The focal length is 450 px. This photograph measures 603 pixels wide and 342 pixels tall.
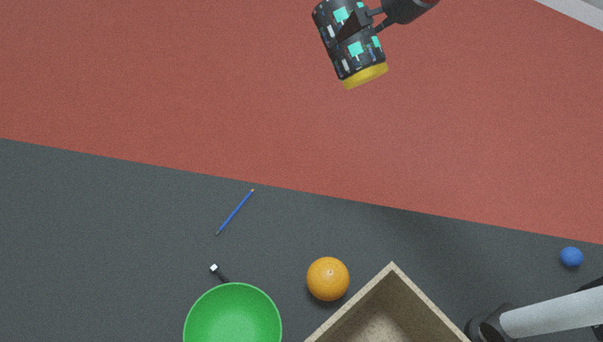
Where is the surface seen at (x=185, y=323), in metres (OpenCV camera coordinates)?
(-0.205, 0.269, 0.806)

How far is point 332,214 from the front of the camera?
38.75 inches

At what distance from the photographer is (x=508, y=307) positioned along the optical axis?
79.1 cm

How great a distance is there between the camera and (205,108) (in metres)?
2.158

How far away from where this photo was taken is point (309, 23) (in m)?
2.508

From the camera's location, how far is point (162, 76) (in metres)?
2.241

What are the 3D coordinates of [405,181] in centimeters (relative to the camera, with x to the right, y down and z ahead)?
(46.6, 4.8, 202.9)

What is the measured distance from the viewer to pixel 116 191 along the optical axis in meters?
0.976

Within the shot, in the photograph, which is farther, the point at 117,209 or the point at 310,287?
the point at 117,209

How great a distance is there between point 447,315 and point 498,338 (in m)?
0.132

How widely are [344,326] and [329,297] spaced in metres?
0.070

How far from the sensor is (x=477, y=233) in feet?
3.234

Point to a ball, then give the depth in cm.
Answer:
(571, 257), 93.1 cm

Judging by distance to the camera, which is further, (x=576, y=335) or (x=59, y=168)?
(x=59, y=168)

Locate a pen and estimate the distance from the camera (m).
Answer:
(233,213), 0.961 m

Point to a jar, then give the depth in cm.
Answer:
[354, 50], 73.2 cm

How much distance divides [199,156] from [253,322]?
1270 mm

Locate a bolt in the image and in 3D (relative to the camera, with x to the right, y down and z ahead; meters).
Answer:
(218, 273), at (-0.161, 0.200, 0.886)

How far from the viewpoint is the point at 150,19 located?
7.990 ft

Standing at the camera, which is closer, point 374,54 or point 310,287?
point 374,54

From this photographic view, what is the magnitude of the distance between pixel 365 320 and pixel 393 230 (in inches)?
8.01
